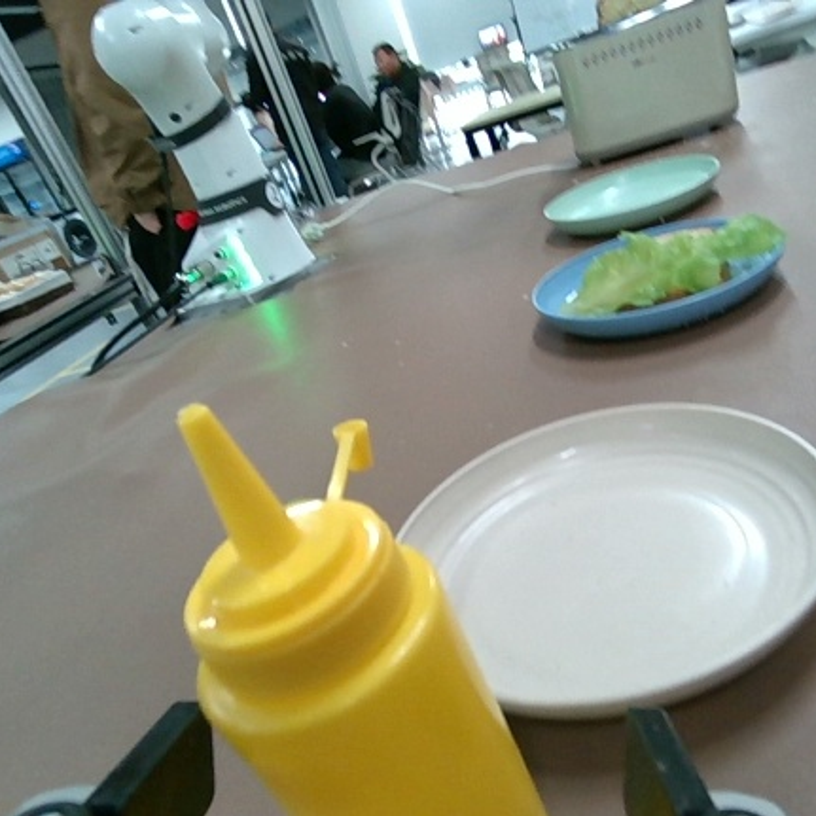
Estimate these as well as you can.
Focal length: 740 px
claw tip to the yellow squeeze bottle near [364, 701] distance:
5.1 cm.
